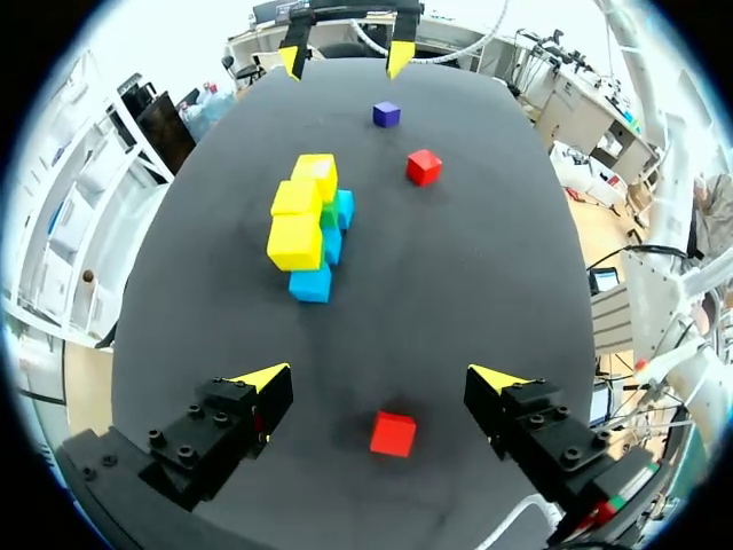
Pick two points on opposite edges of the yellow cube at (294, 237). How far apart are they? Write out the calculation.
Real size ≈ 3.8 cm
Edges: (294, 215), (294, 269)
Size in the image = 269 - 215 = 54 px
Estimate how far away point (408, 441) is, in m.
0.160
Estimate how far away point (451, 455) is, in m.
0.178
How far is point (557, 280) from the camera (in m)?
0.244
